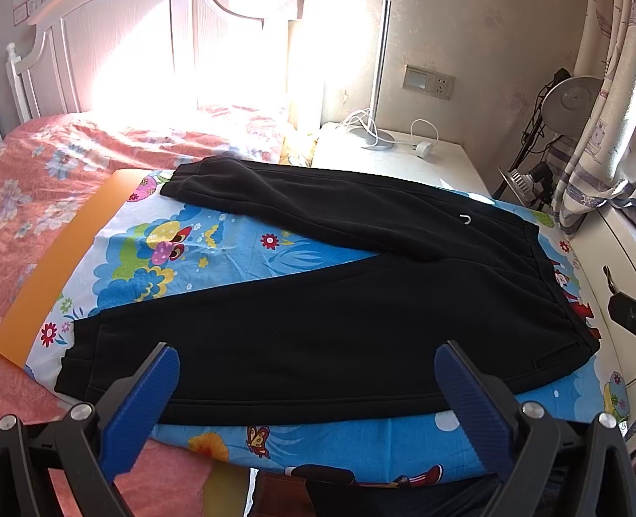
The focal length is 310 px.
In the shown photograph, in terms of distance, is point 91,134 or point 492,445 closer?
point 492,445

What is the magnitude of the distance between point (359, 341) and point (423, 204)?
34.7 centimetres

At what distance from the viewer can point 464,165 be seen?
0.869 metres

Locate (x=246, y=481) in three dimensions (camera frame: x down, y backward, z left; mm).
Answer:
(286, -313, 89)

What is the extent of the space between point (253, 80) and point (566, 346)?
1085mm

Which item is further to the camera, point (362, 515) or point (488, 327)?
point (488, 327)

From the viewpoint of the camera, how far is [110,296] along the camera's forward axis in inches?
16.70

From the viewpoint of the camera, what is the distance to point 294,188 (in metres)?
0.623

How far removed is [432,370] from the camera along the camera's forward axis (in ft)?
1.208

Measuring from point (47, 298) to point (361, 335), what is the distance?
53.8cm

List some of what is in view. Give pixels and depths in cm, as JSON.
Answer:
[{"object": "orange board", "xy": [57, 260], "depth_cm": 45.1}, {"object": "bright cartoon sheet", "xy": [219, 250], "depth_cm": 50.9}, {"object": "headboard", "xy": [133, 29], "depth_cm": 70.8}]

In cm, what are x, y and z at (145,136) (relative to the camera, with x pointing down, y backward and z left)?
(-37.9, -79.3, 53.0)

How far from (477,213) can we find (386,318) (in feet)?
1.204

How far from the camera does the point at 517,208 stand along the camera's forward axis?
686 millimetres

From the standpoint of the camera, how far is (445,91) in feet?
2.837

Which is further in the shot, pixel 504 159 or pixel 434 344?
pixel 504 159

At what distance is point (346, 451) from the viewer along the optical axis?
0.304 metres

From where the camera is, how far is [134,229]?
532 millimetres
